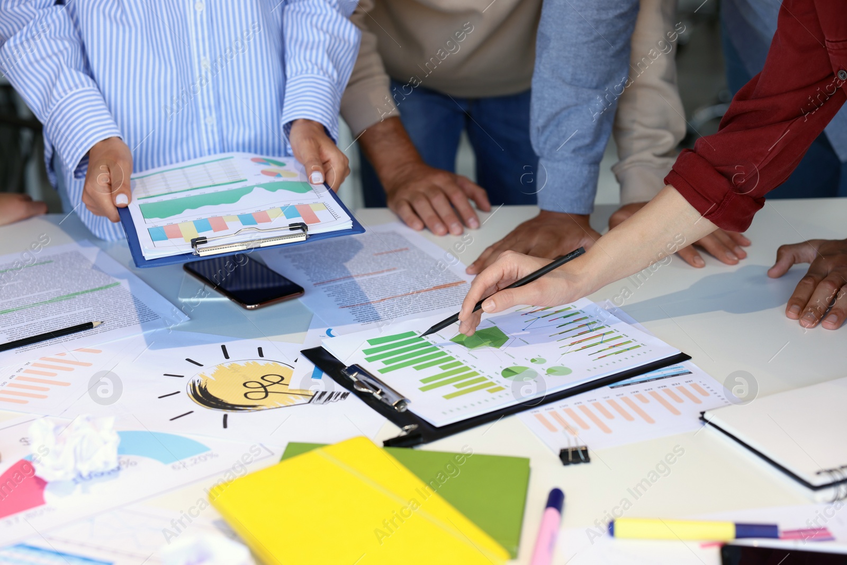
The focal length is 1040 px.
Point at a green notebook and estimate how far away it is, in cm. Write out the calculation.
Location: (468, 486)
Edges: (292, 442), (524, 505)
Span in pixels = √((524 - 292)² + (505 - 442)²) = 240 px
Actual span ≈ 16.8 cm
Distance = focal length · actual span / span in pixels = 1040 · 16.8 / 240 = 72.8 cm
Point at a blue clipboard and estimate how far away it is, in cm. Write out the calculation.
Location: (197, 258)
Edges: (129, 249), (363, 227)
Span in pixels = √((363 - 129)² + (249 - 227)²) = 235 px
Actual span ≈ 19.8 cm
Distance = focal length · actual span / span in pixels = 1040 · 19.8 / 235 = 87.6 cm
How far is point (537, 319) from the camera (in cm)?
94.4
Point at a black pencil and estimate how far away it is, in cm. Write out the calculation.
Location: (514, 285)
Edges: (421, 335), (584, 249)
Span in pixels = √((584 - 421)² + (335 - 249)²) = 184 px
Actual span ≈ 15.9 cm
Distance = focal length · actual span / span in pixels = 1040 · 15.9 / 184 = 89.9 cm
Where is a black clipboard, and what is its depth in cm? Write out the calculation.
Location: (426, 429)
Edges: (317, 368), (690, 357)
Span in pixels = √((690 - 317)² + (368 - 357)²) = 373 px
Actual span ≈ 29.2 cm
Distance = focal length · actual span / span in pixels = 1040 · 29.2 / 373 = 81.4 cm
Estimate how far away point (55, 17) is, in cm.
106.5
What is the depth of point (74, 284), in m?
1.02
